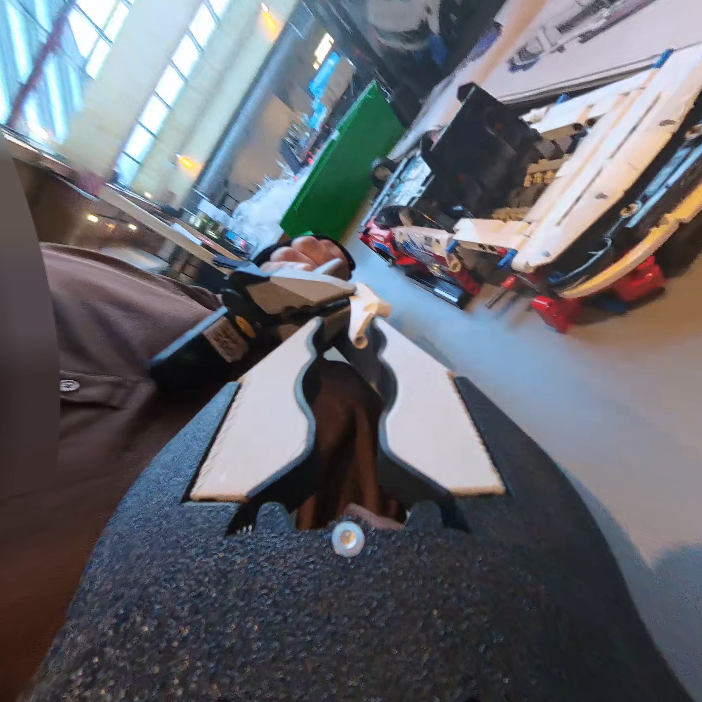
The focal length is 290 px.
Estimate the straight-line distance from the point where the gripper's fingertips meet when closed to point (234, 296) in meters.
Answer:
0.131

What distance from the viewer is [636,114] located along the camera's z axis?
12.3cm

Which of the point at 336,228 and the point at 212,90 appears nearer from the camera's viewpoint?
the point at 336,228

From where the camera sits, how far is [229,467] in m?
0.068

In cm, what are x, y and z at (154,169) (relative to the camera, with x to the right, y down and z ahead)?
(-330.4, -304.6, 494.3)

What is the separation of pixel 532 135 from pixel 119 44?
5.869m

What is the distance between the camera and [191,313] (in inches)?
12.65

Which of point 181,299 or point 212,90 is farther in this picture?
point 212,90

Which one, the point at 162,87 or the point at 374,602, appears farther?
the point at 162,87

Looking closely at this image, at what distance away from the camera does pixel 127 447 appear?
0.658 ft

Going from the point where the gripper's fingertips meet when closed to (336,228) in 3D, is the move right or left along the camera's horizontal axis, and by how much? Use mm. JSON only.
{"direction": "left", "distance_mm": 29}

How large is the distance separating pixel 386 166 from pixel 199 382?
45.1 centimetres

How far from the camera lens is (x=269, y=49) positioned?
4528 millimetres

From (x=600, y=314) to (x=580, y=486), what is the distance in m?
0.081

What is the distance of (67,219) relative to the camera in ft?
13.758

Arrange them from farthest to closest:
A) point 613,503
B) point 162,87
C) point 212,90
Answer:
1. point 212,90
2. point 162,87
3. point 613,503

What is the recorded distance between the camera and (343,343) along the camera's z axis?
13.59 inches

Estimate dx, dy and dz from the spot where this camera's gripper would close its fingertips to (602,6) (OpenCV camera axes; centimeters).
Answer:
(21.3, -27.8, 9.7)

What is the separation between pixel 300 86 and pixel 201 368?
19.781ft

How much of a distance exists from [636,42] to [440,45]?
1.390ft

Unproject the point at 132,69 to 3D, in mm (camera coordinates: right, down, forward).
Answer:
(-2795, -3599, 3762)

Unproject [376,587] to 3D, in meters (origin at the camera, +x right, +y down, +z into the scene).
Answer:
(0.004, 0.037, 0.046)

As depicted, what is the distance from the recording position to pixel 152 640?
41mm

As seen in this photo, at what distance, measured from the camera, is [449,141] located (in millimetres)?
167

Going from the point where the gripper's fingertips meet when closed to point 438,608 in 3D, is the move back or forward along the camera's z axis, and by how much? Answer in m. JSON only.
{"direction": "back", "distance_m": 0.109}

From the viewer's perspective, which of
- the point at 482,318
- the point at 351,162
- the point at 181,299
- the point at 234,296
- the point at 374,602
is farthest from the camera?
the point at 351,162

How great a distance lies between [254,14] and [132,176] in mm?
3076
